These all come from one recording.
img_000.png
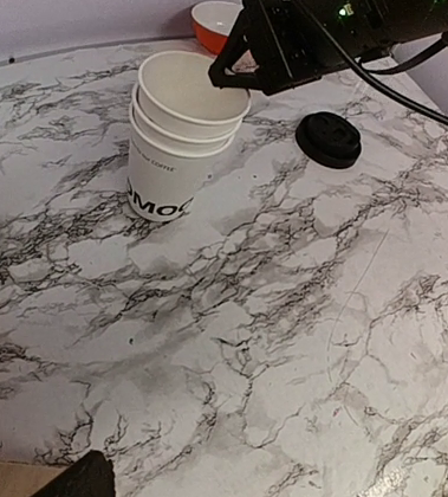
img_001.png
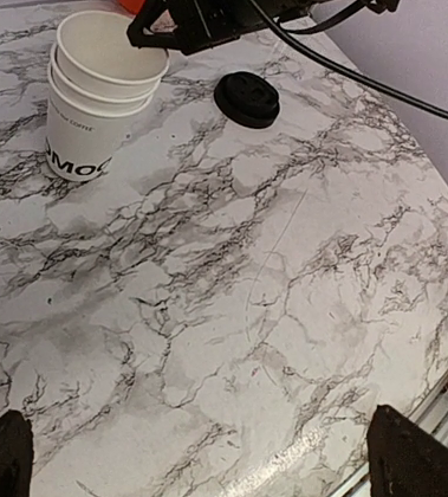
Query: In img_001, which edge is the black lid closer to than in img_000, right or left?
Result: left
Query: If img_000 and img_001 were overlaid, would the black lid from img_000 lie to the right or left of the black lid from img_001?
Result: right
